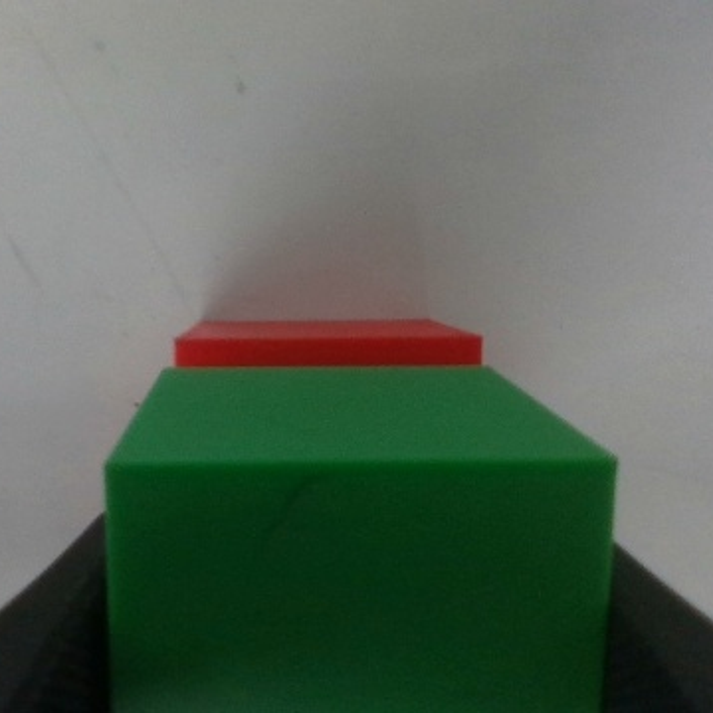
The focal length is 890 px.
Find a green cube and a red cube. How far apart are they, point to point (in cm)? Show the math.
Green cube: at (361, 545), depth ≈ 9.7 cm
Red cube: at (327, 345), depth ≈ 17.7 cm
Gap across the image ≈ 2.2 cm
Depth gap = 17.7 - 9.7 = 8.0 cm
Straight-line distance = √(gap across the image² + depth gap²) = √(2.2² + 8.0²) = 8.3 cm
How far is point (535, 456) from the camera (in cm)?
9.9
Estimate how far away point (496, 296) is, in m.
0.194
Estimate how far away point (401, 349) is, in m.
0.177
